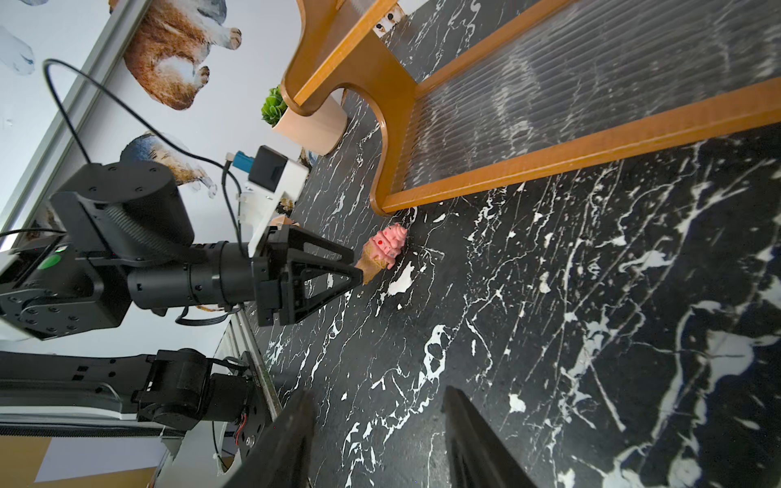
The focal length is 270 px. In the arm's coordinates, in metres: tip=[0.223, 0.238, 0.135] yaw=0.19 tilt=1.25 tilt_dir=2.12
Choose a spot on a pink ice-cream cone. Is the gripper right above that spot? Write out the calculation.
Pink ice-cream cone: pixel (383, 246)
Going straight down, the gripper lands at: (530, 429)
Gap right in the image ≈ -0.091 m
Gap up in the image ≈ 0.158 m
Image right, in the arm's axes = (cos(yaw), sin(yaw)) = (cos(0.19), sin(0.19)) = (0.982, 0.189)
Image up, in the arm's axes = (-sin(yaw), cos(yaw)) = (-0.189, 0.982)
Move = gap right · image right + gap up · image up = -0.091 · (0.982, 0.189) + 0.158 · (-0.189, 0.982) = (-0.119, 0.138) m
New position = tip + move = (0.223, 0.238) + (-0.119, 0.138) = (0.104, 0.376) m
Distance to move = √((-0.119)² + 0.138²) = 0.182 m
Lined up (within 0.02 m)? 0.182 ≥ 0.02, so no
